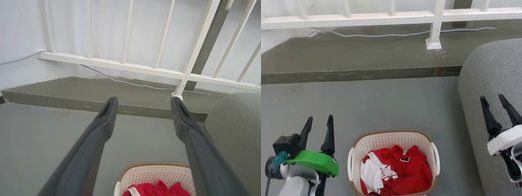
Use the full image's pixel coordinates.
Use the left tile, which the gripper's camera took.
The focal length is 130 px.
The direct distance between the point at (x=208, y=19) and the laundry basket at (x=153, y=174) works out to 29 inches.
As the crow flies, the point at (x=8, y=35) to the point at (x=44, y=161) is 23 inches.
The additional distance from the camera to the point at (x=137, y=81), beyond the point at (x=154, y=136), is 12 inches.
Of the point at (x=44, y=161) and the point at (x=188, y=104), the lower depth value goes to the point at (x=44, y=161).
